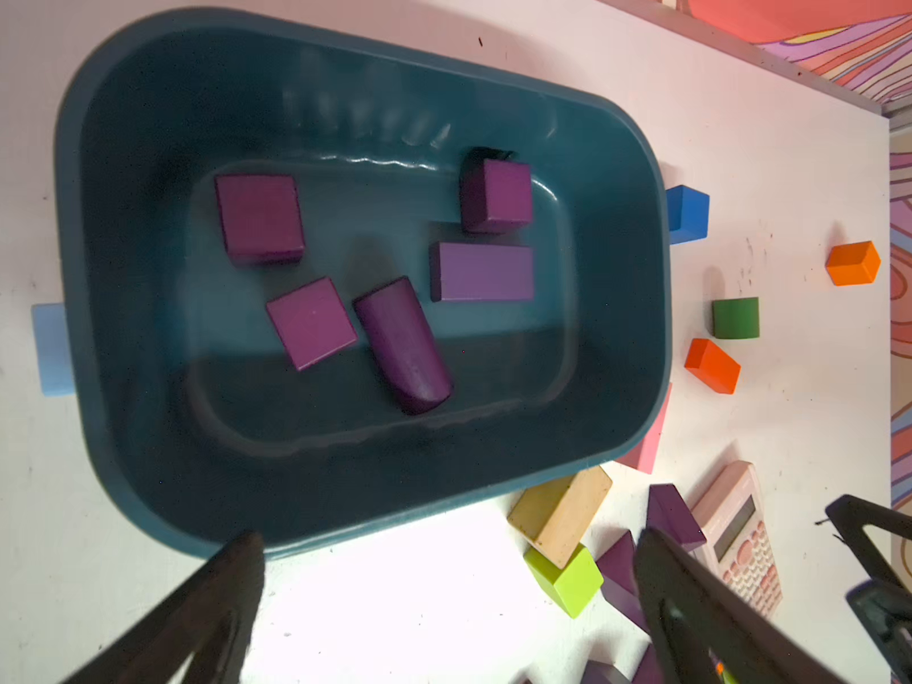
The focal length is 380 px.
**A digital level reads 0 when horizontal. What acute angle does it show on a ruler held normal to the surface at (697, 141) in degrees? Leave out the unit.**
90

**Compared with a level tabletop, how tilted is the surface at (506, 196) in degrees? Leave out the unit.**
4

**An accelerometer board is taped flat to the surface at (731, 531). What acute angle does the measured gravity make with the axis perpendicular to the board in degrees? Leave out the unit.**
3

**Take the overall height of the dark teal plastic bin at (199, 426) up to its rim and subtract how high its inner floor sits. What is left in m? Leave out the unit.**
0.063

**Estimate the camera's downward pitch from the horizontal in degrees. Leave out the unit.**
64

